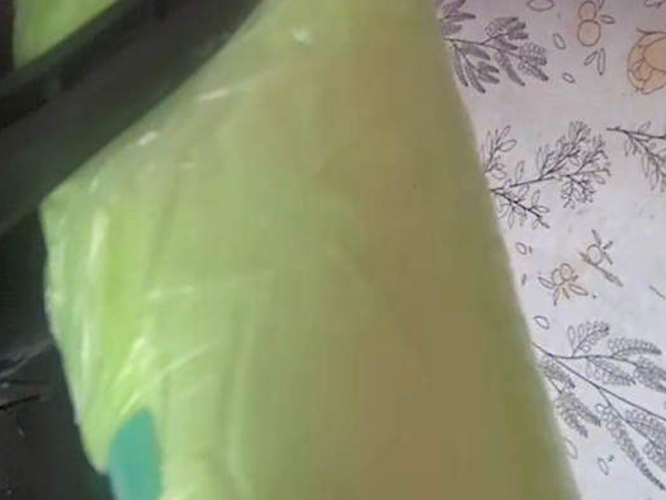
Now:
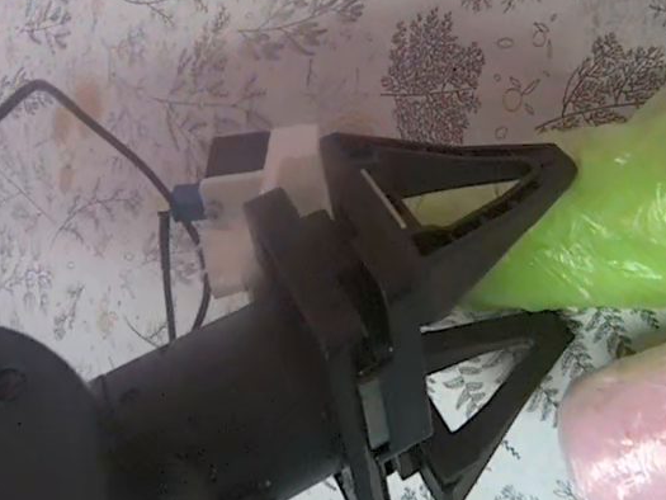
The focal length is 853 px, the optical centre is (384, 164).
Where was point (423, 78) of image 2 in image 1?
out of view
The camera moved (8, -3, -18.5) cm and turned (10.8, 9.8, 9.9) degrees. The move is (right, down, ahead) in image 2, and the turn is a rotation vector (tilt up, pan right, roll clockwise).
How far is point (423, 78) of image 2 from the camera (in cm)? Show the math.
Same point in image 1: out of view, so can't triangulate
Depth by eye ≈ 38.8 cm
